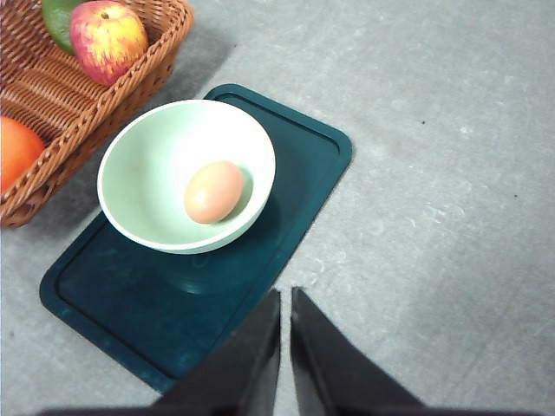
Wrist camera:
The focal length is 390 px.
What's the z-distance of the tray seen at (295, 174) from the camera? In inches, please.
14.3 inches

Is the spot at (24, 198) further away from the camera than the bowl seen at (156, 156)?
nope

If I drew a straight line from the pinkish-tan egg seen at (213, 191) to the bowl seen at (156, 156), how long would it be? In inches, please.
2.9 inches

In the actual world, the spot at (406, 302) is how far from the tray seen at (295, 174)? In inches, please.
5.8 inches

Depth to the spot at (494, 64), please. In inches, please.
16.5 inches

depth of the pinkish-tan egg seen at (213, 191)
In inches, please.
12.1 inches

